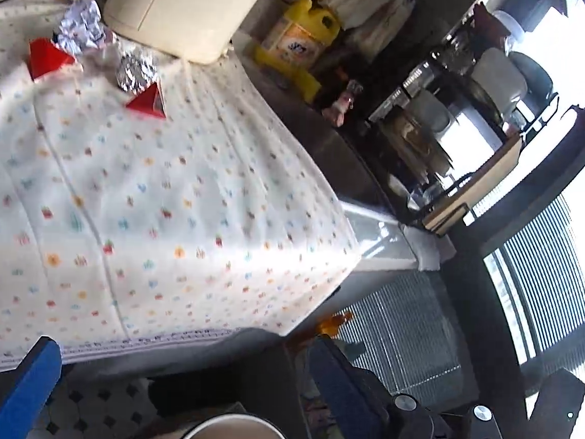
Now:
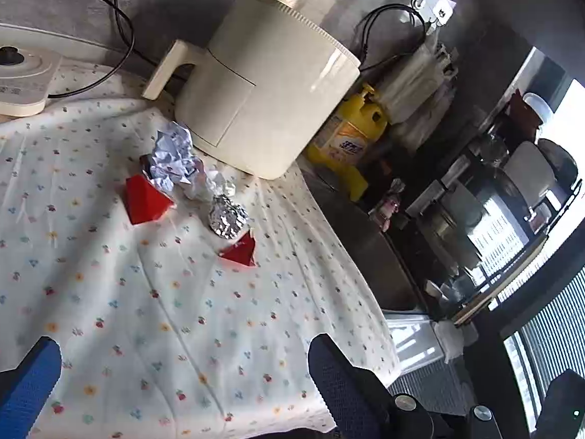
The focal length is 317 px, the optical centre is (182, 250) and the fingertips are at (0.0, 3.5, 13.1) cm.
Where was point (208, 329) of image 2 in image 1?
[95, 159]
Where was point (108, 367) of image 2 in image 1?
out of view
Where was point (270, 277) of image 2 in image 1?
[184, 129]
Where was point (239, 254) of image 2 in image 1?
[146, 106]
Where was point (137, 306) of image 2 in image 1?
[19, 137]
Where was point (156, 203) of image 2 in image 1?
[55, 58]
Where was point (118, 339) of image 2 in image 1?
out of view
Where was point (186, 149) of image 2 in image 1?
[92, 17]
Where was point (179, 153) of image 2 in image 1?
[84, 19]
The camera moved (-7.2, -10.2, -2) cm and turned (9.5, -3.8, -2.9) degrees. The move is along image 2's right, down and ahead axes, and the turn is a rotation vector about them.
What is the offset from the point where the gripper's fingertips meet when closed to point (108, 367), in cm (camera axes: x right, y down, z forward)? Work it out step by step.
Same point in image 1: out of view, so can't triangulate
Estimated depth ≈ 20.4 cm
Right of the camera ≈ -5.2 cm
Down from the camera ≈ 8.1 cm
Offset = (right, down, depth) − fingertips = (-5.2, 8.1, 20.4) − (0.0, 3.5, 13.1) = (-5.2, 4.6, 7.3) cm
If I closed now, would that point be between the fingertips? no
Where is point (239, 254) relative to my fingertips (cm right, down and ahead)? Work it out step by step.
Same point in image 1: (146, 106)
Lens distortion: too large to triangulate
Estimated depth ≈ 33.3 cm
Right of the camera = (x − centre x) × depth / focal length = (239 − 182) × 33.3 / 317 = 6.0 cm
Down from the camera = (y − centre y) × depth / focal length = (254 − 250) × 33.3 / 317 = 0.4 cm
Offset = (right, down, depth) − fingertips = (6.0, 0.4, 33.3) − (0.0, 3.5, 13.1) = (6.0, -3.1, 20.2) cm
If I closed now, would that point be between the fingertips? no
